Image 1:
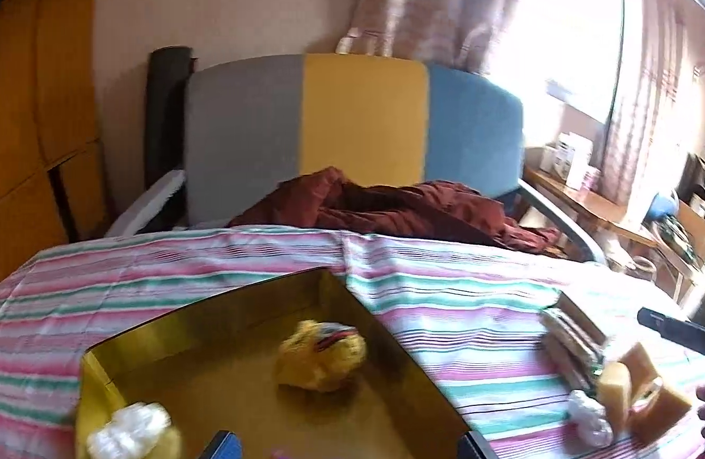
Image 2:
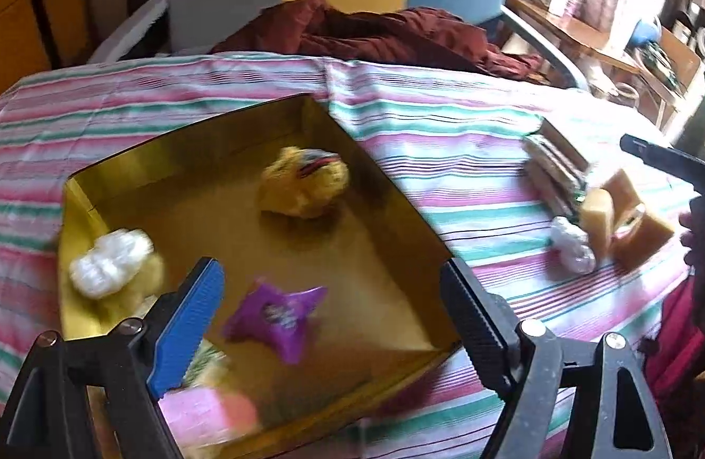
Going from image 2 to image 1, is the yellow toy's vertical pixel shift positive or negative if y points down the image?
positive
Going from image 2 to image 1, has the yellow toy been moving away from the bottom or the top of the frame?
the top
